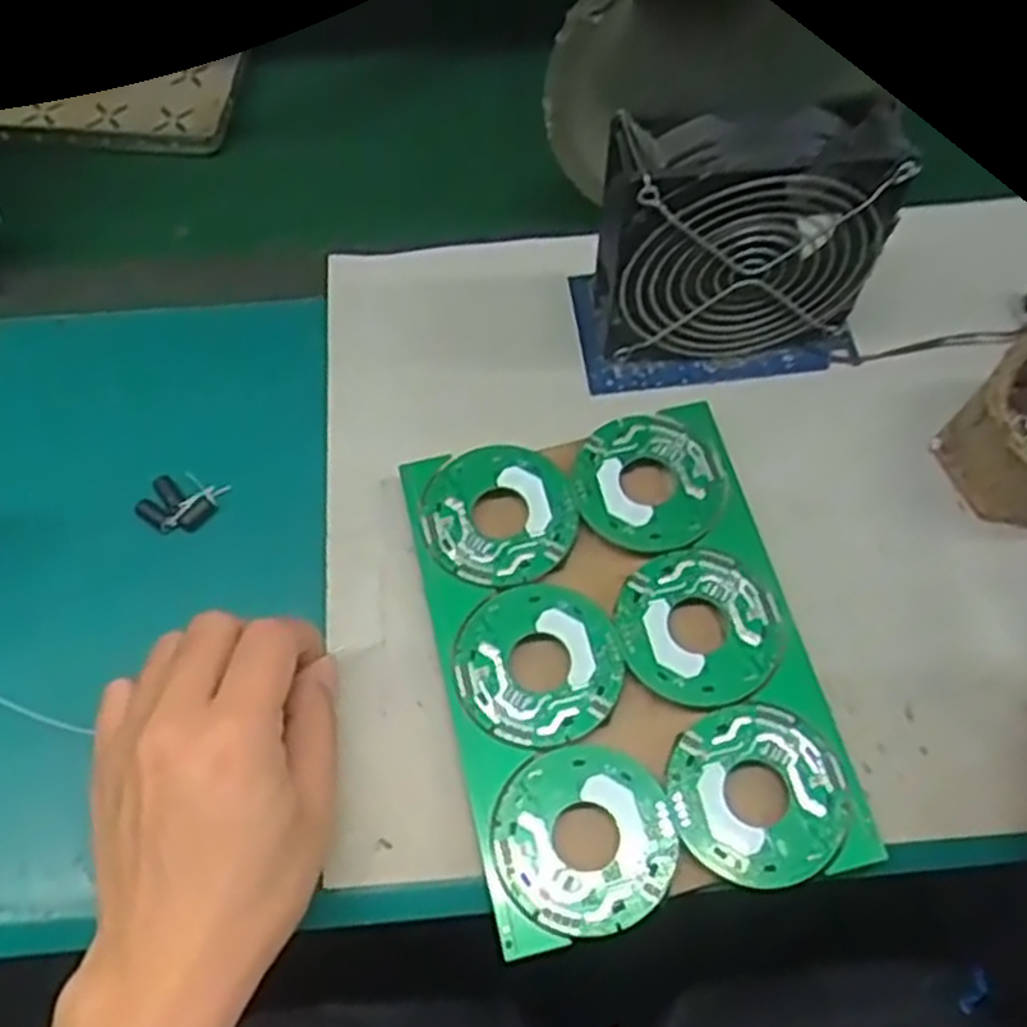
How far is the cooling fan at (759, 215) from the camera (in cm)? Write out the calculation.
Endpoints: (606, 167), (921, 167)
True size ≈ 14.2 cm
Size in pixels = 921 − 606 = 315 px
Focal length ≈ 960 px
Depth = focal length × true size ÷ size in pixels = 960 × 14.2 ÷ 315 = 43.3 cm
